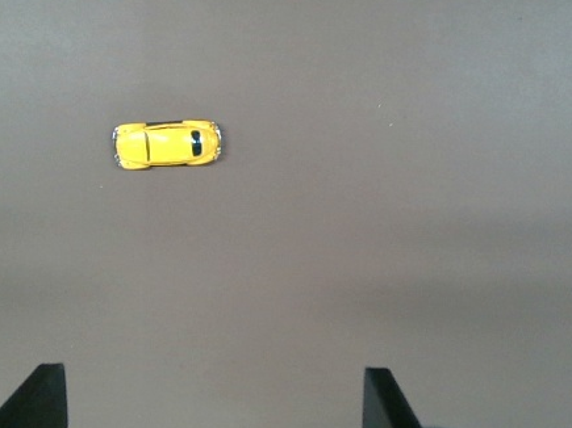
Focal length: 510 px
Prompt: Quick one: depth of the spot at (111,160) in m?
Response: 0.535

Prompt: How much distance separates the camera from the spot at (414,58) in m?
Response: 0.526

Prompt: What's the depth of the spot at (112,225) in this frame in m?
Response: 0.549

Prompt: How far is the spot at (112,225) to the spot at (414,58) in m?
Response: 0.367

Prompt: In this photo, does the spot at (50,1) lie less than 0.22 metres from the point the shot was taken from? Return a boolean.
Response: false

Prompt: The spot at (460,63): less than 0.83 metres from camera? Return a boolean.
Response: true

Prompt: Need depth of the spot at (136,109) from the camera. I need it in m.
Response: 0.525

